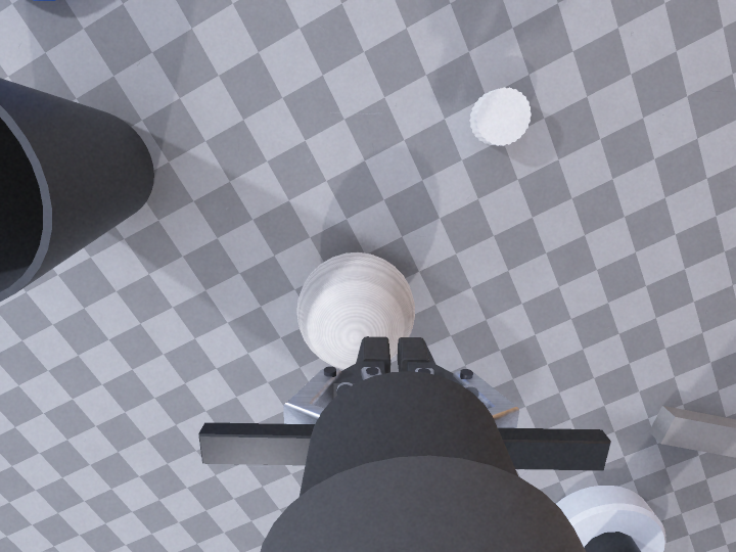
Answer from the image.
Quick one: depth of the block at (695, 430), in centimetres? Round it. Say it as you would aloud.
Thirty centimetres

So how much further back is the point at (564, 280) than the cap at (500, 117), then, in centimetres? Round it. Say it as you would aloud.
Five centimetres

Distance of the point at (619, 177) from the lens, in centimetres? Round it. Say it as you would aloud.
Twenty-five centimetres

Depth estimate for the ball at (354, 307), please. Answer in centimetres. Round it. Say it as you would aloud.
Twenty-one centimetres

the depth at the cup at (72, 176), in centimetres? Round it. Say it as you would aloud.
Sixteen centimetres

What distance separates the point at (147, 242) from the camera, in centimetres? Round it. Say it as you would aloud.
Twenty-six centimetres

What is the distance between the block at (695, 430) and the point at (635, 525), measured point to point, in centimetres? Round it. Say it as you would aloud.
Nine centimetres

